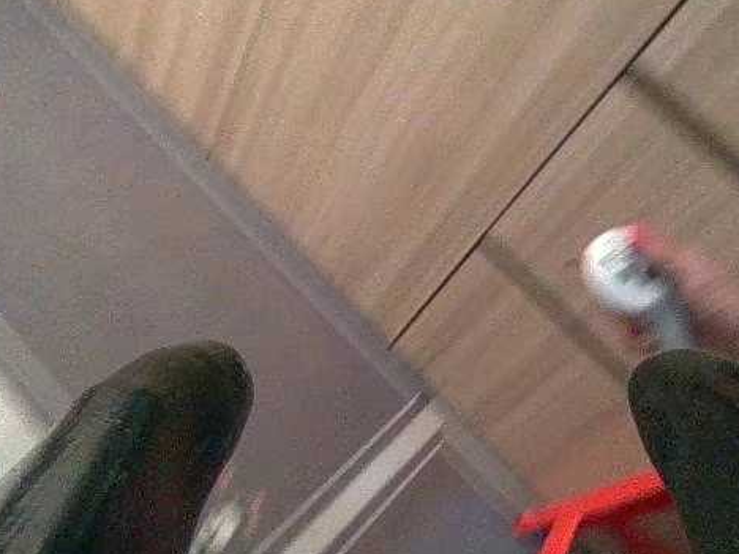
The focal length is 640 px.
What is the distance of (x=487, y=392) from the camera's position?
1.03 m

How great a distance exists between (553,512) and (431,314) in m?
0.37

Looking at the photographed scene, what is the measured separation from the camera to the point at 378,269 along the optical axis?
3.472ft

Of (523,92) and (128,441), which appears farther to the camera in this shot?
(523,92)

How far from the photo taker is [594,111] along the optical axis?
0.76 meters

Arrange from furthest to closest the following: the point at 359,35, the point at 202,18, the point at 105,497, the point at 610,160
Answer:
the point at 202,18 > the point at 359,35 > the point at 610,160 > the point at 105,497

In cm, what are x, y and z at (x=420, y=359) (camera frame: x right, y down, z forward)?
(8.8, 14.1, 108.8)

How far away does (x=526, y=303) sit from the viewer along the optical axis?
91.8cm

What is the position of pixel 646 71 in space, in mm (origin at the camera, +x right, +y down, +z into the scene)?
(305, -225, 704)

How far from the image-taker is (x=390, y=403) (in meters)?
1.07

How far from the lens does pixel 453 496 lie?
1.01 meters

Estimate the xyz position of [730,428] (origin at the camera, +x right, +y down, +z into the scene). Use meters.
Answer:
(0.044, 0.019, 0.076)

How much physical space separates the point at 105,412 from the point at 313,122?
3.215 feet

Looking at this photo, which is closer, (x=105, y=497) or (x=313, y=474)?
(x=105, y=497)

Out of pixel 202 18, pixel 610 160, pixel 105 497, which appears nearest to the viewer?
pixel 105 497

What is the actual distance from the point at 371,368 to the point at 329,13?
561 mm

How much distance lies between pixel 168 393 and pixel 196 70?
3.725 ft

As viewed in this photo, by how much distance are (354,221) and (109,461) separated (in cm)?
98.9

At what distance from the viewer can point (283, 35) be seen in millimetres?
980

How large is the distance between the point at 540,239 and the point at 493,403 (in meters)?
0.31

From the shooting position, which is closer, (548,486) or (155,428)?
(155,428)

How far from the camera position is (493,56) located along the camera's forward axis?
802 millimetres

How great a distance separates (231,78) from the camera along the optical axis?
1079 millimetres
